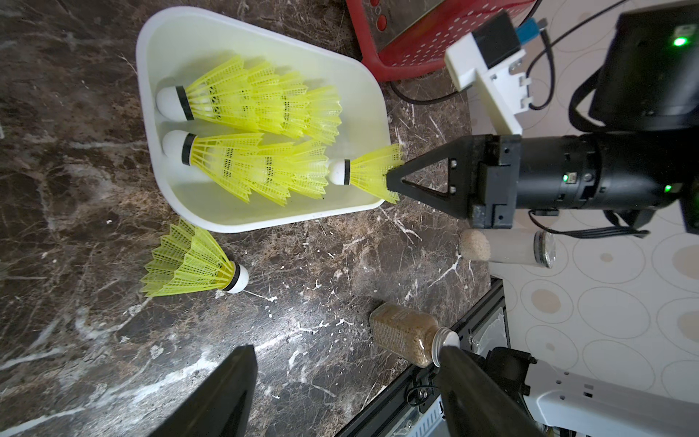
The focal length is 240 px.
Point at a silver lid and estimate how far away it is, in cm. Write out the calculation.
Pixel: (544, 240)
Edge pixels: (544, 231), (544, 266)
Apparent size = 266 - 231 = 35 px
Real size: about 5.8 cm
Distance from the camera = focal length * real size / apparent size = 240 * 5.8 / 35 = 39.8 cm
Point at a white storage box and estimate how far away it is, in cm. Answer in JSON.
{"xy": [188, 38], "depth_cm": 19.8}
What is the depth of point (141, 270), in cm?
20.8
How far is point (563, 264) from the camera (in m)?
0.570
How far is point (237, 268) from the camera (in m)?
0.233
